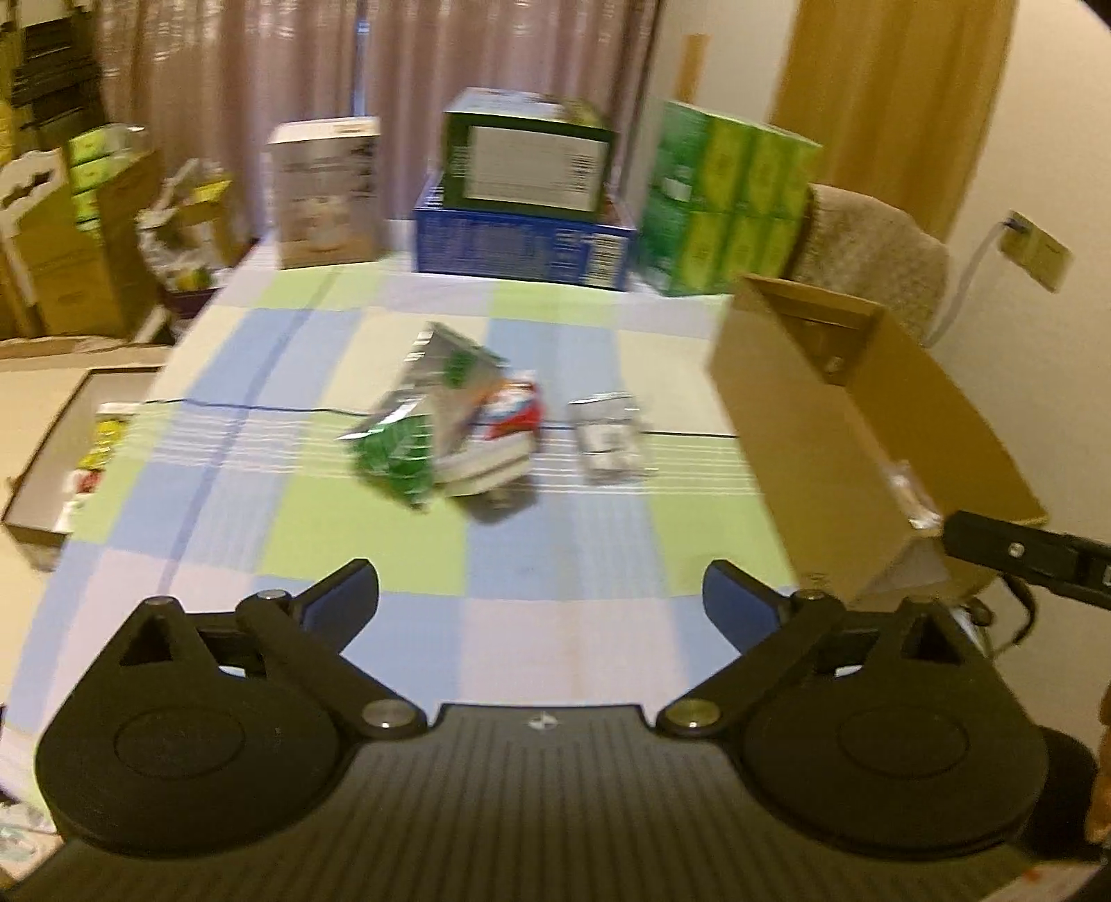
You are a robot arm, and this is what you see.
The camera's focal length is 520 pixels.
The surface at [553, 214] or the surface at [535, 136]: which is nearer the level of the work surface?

surface at [553, 214]

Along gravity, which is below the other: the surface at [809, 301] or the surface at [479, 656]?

surface at [479, 656]

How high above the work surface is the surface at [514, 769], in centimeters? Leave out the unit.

25.4

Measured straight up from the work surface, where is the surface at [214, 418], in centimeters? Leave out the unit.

0.0

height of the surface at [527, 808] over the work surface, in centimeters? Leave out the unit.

25.8

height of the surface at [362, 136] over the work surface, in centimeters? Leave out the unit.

18.1

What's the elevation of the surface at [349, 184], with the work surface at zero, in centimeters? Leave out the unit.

11.8

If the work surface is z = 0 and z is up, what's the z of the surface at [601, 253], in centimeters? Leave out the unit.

5.4

